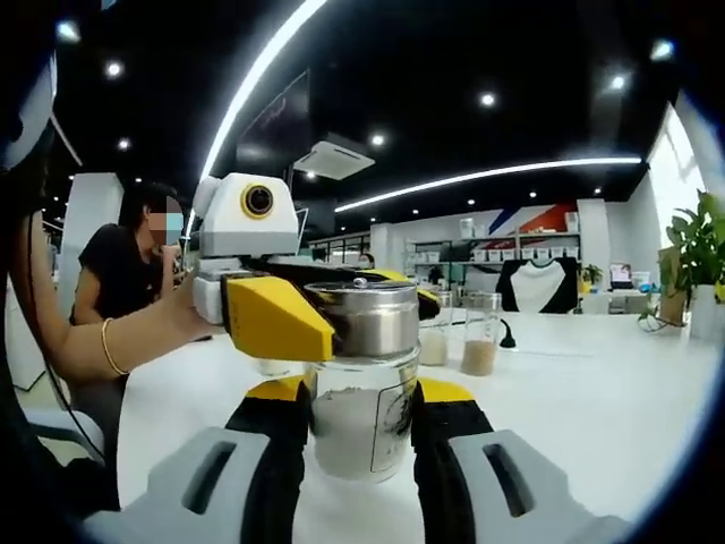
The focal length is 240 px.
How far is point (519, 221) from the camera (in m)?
4.35
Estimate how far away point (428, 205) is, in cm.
547.2
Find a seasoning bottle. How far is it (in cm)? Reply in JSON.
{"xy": [359, 424], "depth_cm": 7.6}
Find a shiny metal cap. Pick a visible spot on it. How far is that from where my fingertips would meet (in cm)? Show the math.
Where the fingertips would meet: pixel (378, 369), depth ≈ 12.8 cm
Shiny metal cap: pixel (365, 321), depth ≈ 7.3 cm
Forward = object depth − fingertip depth = 7.3 − 12.8 = -5.5 cm
Right of the fingertips ≈ -0.9 cm
Down from the fingertips ≈ -4.0 cm
Straight-line distance = √(forward² + right² + down²) = √((-5.5)² + (-0.9)² + (-4.0)²) = 6.9 cm
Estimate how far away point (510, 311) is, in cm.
98.7
